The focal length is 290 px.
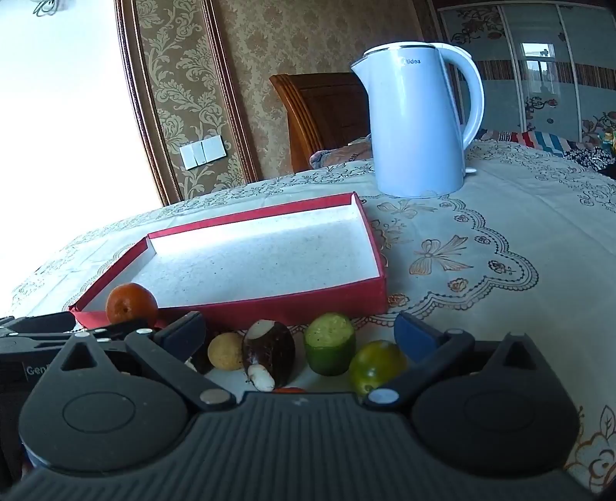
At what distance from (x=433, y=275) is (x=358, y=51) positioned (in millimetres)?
1661

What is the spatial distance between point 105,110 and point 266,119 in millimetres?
684

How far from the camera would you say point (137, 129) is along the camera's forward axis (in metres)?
0.84

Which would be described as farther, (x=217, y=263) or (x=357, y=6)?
(x=357, y=6)

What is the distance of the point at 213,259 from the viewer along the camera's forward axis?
331mm

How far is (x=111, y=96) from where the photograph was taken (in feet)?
2.50

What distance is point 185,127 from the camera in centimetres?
93.4

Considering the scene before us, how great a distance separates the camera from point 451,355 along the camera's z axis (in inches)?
2.76

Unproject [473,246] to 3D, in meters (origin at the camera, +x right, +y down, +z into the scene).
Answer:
(0.164, 0.000, 0.240)

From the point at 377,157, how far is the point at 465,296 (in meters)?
0.27

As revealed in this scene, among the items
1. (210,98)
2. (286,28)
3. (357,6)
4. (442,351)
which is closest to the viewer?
(442,351)

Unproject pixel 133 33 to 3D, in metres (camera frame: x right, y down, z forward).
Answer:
(-0.618, -0.779, 0.687)

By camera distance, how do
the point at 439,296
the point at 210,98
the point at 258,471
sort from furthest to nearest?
the point at 210,98
the point at 439,296
the point at 258,471

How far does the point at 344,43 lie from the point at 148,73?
1.09 metres

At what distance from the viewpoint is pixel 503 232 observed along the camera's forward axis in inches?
9.58

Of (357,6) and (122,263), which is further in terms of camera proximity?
(357,6)

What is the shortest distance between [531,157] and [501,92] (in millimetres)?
2558

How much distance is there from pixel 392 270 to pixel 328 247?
0.246 ft

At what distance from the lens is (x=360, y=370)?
0.464 ft

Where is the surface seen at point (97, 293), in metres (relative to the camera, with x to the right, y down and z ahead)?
(-0.251, 0.057, 0.284)

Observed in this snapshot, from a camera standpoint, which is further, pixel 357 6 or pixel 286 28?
pixel 357 6

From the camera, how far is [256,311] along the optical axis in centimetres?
19.8

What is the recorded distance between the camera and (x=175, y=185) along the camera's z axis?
38.10 inches
